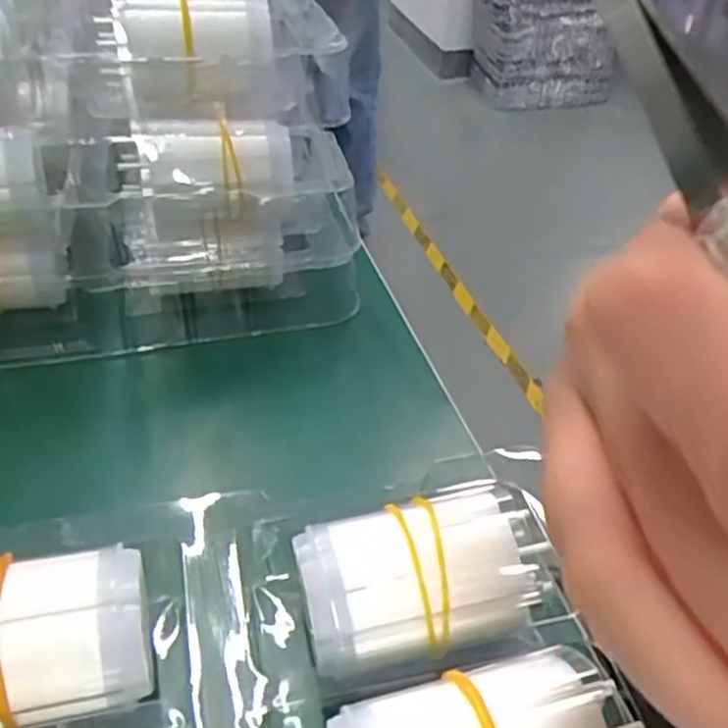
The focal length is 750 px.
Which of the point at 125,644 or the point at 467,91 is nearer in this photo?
the point at 125,644

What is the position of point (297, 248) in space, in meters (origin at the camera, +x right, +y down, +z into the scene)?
(-0.028, -0.049, 0.316)

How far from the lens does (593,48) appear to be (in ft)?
8.213

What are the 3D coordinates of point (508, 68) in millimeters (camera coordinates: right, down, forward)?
(483, -987, 2488)

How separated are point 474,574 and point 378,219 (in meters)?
1.441

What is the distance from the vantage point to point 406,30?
228.7cm

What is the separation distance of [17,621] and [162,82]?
0.194 metres

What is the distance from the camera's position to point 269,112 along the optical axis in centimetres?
29.5

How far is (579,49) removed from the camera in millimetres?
2487

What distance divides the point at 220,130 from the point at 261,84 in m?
0.026

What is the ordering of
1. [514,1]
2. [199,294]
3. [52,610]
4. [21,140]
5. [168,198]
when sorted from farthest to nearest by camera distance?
[514,1] → [199,294] → [168,198] → [21,140] → [52,610]

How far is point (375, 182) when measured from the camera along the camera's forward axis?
152.4cm

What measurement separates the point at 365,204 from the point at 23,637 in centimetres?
140.7

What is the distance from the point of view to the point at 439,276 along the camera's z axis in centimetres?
172.6

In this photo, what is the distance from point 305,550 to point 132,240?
0.165 meters

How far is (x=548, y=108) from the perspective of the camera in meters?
2.554

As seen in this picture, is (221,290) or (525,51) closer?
(221,290)

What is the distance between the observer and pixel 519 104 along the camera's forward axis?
2.539 metres

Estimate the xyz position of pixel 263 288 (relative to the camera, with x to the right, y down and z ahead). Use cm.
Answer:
(-4.4, -3.3, 32.8)

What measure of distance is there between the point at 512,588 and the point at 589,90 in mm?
2706

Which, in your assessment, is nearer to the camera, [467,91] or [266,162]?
[266,162]

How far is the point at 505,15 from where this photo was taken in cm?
237.7

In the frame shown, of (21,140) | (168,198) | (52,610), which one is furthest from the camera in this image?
(168,198)
